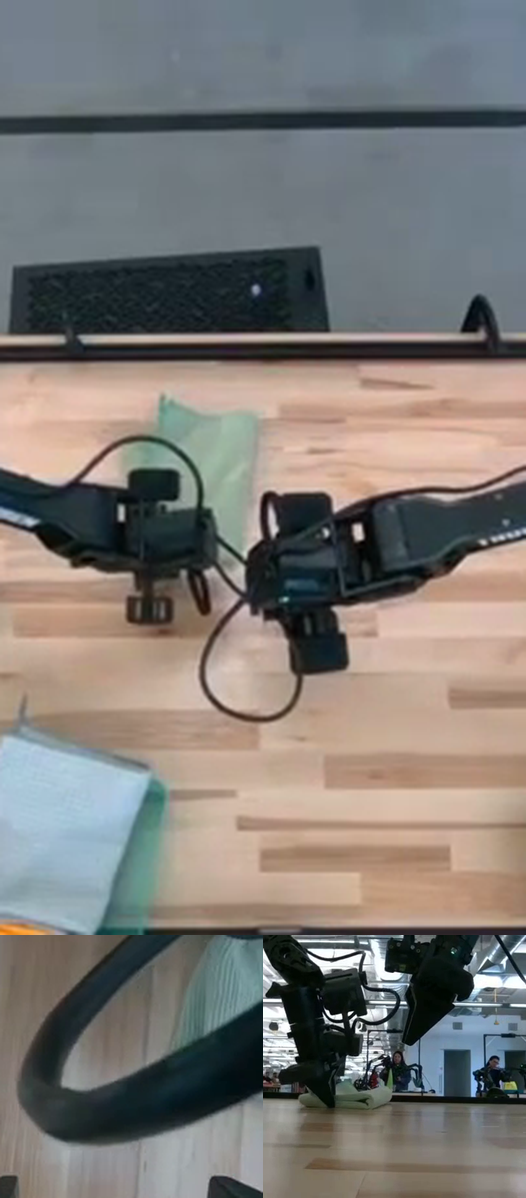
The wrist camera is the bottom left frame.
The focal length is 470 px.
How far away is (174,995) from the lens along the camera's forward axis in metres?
0.241

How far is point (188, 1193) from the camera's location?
0.227m

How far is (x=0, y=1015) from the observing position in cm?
20.9

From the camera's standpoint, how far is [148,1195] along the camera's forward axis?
8.64 inches

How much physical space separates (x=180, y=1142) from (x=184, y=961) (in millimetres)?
91

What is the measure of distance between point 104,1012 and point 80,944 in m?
0.034

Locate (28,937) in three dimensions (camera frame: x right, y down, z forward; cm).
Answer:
(-4.8, -6.0, 21.9)

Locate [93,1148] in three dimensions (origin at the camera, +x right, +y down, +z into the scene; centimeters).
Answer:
(-1.8, 3.8, 21.4)

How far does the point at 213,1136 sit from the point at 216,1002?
0.068 meters

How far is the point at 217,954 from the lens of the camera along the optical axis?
0.253 m

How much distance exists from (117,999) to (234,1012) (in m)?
0.064

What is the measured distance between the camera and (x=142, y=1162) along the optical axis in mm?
221

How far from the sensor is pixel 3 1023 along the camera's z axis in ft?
0.684

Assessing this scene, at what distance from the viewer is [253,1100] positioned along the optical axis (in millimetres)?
249

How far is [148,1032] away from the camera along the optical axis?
0.233 m

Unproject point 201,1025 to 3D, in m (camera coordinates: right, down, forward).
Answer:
(0.034, -0.020, 0.244)
